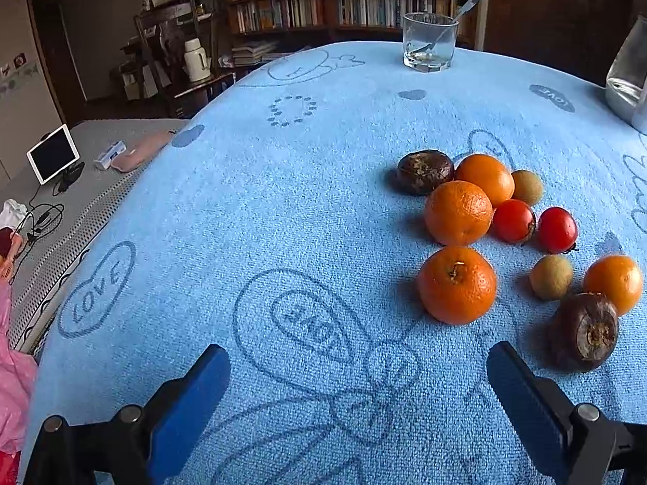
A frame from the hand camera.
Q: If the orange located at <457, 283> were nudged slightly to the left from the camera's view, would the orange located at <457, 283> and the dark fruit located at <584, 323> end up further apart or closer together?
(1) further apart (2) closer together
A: 1
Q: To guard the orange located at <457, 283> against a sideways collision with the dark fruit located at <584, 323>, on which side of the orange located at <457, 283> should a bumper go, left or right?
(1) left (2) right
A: 2
